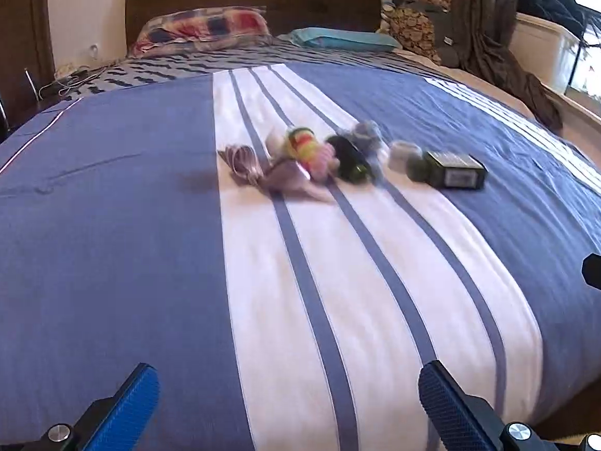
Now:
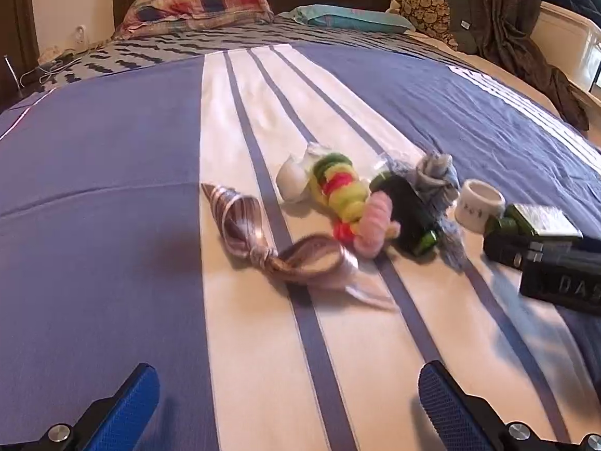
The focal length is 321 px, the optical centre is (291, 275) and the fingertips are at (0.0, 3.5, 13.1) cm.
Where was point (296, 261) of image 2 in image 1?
[274, 176]
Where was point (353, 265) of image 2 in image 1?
[306, 176]
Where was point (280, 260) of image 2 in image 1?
[265, 176]
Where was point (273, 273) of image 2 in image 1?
[261, 184]
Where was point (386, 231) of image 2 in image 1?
[329, 162]
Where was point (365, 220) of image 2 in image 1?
[317, 157]
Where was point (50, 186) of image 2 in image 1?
[101, 156]
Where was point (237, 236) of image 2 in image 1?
[240, 170]
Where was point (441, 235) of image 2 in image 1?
[369, 168]
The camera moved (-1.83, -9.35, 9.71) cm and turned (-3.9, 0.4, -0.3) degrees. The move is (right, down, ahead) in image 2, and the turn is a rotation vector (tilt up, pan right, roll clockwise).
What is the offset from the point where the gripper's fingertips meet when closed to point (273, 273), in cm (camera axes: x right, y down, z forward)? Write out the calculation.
In image 1: (261, 184)
Lens distortion: small
Corrected for the turn = (261, 184) rotated by (3.9, -0.4, 0.3) degrees = (259, 160)
Parallax in y = 160 - 273 = -113 px
Pixels from centre = 160 - 275 = -115 px
Depth = (focal length * move down - pixels from centre * move ahead) / parallax = (321 * (-9.35) - (-115) * 9.71) / (-113) = (-3001.35 - (-1116.65)) / (-113) = -1884.7 / (-113) = 16.7 cm
Right of the camera = (x - centre x) * depth / focal length = (273 - 291) * 16.7 / 321 = -0.9 cm
Down from the camera = (y - centre y) * depth / focal length = (273 - 275) * 16.7 / 321 = -0.1 cm
Offset = (right, down, depth) - fingertips = (-0.9, -0.1, 16.7) - (0.0, 3.5, 13.1) = (-0.9, -3.6, 3.6) cm
Would the fingertips close on that exact spot? no
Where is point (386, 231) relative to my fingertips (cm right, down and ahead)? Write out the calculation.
In image 1: (329, 162)
Lens distortion: too large to triangulate
Depth by eye ≈ 16.6 cm
Right of the camera ≈ 5.1 cm
Down from the camera ≈ -2.4 cm
Offset = (right, down, depth) - fingertips = (5.1, -2.4, 16.6) - (0.0, 3.5, 13.1) = (5.1, -5.9, 3.5) cm
Would the fingertips close on that exact spot? no
